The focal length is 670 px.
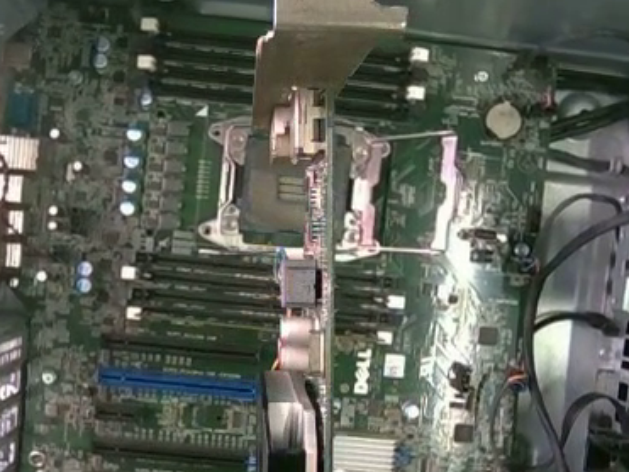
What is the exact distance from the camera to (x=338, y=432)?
379 mm

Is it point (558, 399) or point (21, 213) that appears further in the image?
point (558, 399)

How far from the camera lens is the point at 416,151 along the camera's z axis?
1.283 feet

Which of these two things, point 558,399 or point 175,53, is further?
point 558,399

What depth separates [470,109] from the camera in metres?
0.395

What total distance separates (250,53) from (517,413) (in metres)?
0.261

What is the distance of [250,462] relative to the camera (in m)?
0.369

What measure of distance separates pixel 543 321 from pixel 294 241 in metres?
0.155

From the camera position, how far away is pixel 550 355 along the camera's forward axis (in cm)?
40.6

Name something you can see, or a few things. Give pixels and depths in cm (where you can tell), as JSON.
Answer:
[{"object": "CPU socket", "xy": [283, 184], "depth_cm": 38.3}, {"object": "gpu", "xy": [307, 311]}]

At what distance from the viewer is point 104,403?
370mm

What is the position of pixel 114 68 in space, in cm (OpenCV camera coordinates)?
(-11.3, -9.3, 37.7)

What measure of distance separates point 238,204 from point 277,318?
0.068m

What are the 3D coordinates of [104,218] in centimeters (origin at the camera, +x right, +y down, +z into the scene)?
(-11.9, -1.0, 37.4)

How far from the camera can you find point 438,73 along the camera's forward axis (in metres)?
0.392

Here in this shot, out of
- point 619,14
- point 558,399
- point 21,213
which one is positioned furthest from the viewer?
point 558,399

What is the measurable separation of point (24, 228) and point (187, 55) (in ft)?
0.433

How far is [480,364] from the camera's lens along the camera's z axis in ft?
1.282
